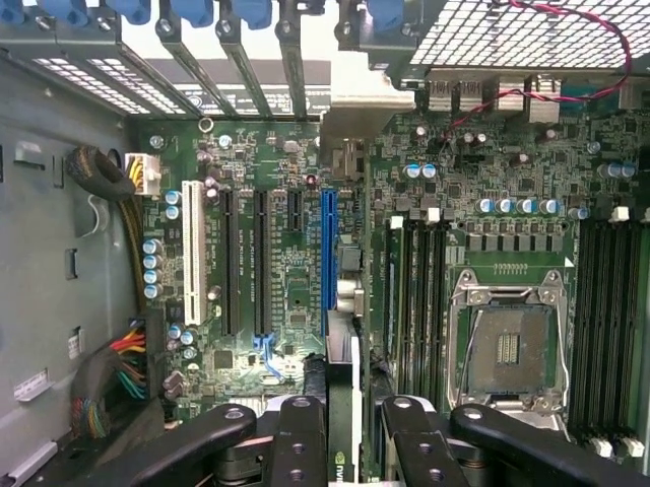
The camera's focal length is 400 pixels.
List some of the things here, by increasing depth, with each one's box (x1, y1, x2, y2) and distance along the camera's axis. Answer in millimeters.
- black cable bundle: [65, 145, 144, 311]; 182 mm
- black cable bundle: [71, 347, 121, 438]; 188 mm
- green computer motherboard: [140, 112, 650, 429]; 249 mm
- metal CPU socket: [466, 305, 555, 397]; 256 mm

